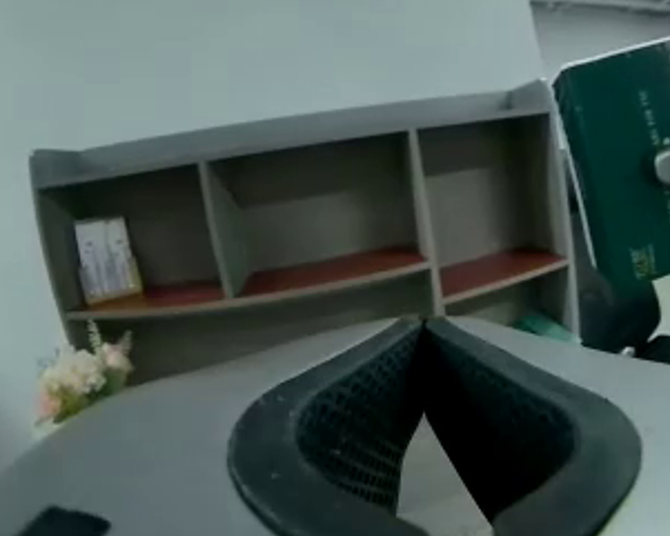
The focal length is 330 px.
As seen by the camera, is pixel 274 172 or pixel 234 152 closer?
pixel 234 152

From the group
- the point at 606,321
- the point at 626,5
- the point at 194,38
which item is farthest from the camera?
the point at 626,5

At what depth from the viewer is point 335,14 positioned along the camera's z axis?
53.7 centimetres

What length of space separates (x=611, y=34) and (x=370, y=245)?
446.2 centimetres

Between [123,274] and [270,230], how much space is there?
29.9cm

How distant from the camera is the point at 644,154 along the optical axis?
0.498 feet

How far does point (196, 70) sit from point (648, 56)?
705 mm

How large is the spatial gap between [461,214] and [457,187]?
0.058 metres

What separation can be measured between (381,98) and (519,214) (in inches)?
15.54

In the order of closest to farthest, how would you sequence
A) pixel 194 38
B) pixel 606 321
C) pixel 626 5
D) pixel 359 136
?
pixel 359 136 < pixel 194 38 < pixel 606 321 < pixel 626 5

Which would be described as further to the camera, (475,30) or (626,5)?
(626,5)

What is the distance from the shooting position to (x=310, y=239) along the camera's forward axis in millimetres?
669

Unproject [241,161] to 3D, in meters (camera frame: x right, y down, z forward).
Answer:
(-0.182, -0.192, 0.621)

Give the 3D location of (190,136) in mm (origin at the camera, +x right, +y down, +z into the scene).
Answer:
(-284, -231, 604)

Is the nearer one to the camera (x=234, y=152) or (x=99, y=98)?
(x=234, y=152)

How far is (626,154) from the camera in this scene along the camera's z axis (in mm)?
158

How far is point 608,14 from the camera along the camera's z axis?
7.795 feet

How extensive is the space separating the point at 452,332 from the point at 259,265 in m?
0.610

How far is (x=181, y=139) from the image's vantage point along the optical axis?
1.987 ft

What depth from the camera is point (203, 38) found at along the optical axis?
0.556m

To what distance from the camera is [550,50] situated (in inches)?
101.48

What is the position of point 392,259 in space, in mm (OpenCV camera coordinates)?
(101, -14, 604)

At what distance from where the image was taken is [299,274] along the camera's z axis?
24.67 inches
